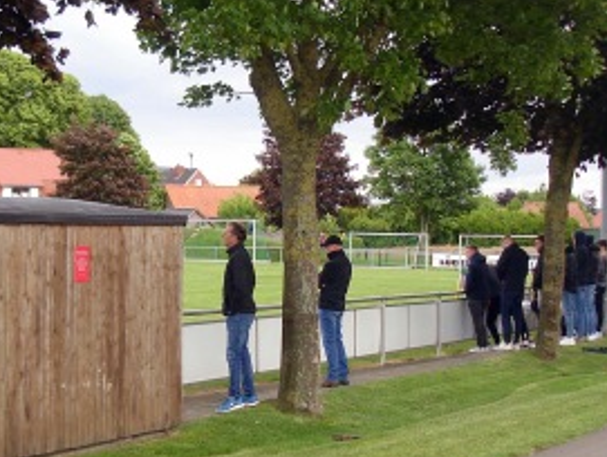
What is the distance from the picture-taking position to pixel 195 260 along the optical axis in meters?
57.9

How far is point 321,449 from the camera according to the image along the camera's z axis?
12.5 meters

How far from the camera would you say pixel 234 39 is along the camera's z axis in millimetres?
12584

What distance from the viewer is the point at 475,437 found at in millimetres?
12298

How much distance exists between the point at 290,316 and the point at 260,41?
3.36 metres

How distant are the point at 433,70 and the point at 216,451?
10.4m

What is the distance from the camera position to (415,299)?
73.7 ft

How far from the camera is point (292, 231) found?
15036 mm

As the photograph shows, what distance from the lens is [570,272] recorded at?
25009 mm

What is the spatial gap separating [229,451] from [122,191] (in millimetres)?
65269

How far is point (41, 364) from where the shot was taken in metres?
11.4

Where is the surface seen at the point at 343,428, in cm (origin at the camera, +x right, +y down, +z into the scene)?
(43, 212, 1472)

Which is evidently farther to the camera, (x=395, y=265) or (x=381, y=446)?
(x=395, y=265)

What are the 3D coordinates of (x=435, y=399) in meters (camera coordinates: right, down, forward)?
(1.63, 2.12, 17.24)

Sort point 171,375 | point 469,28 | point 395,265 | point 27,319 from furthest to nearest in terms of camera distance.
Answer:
point 395,265 → point 469,28 → point 171,375 → point 27,319

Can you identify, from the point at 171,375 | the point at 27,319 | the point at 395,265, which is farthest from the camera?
the point at 395,265

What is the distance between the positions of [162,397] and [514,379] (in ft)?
26.1

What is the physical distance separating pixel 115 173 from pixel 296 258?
6362cm

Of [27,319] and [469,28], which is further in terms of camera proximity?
[469,28]

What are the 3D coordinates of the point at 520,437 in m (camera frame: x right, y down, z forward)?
(1.91, 1.84, 12.27)

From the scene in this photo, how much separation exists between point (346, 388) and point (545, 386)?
321 cm

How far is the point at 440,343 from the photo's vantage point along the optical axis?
76.5 ft

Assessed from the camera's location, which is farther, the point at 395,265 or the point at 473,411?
the point at 395,265
